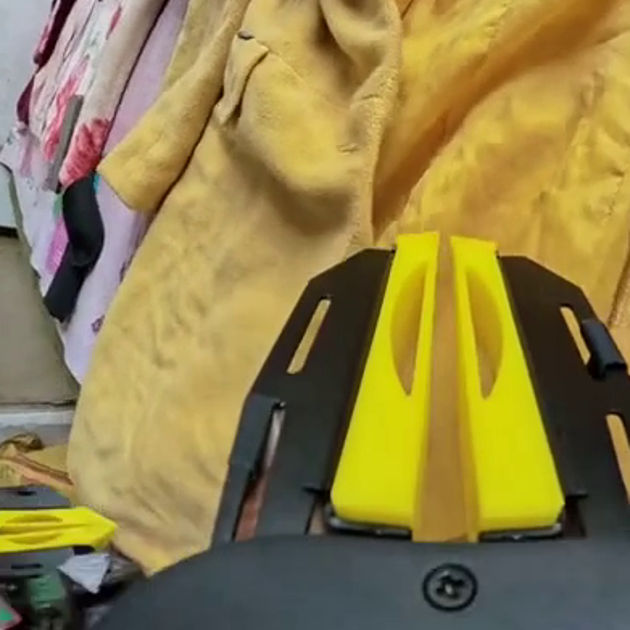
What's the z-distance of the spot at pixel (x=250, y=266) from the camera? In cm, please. around 37.0 centimeters
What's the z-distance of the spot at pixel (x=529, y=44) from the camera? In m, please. around 0.213 meters
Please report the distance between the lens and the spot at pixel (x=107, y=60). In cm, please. around 71.6 centimeters
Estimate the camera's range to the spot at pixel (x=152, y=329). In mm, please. around 482 millimeters
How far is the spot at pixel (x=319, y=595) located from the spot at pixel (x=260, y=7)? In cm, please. around 43.4 centimeters
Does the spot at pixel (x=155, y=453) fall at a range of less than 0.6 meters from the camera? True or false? true
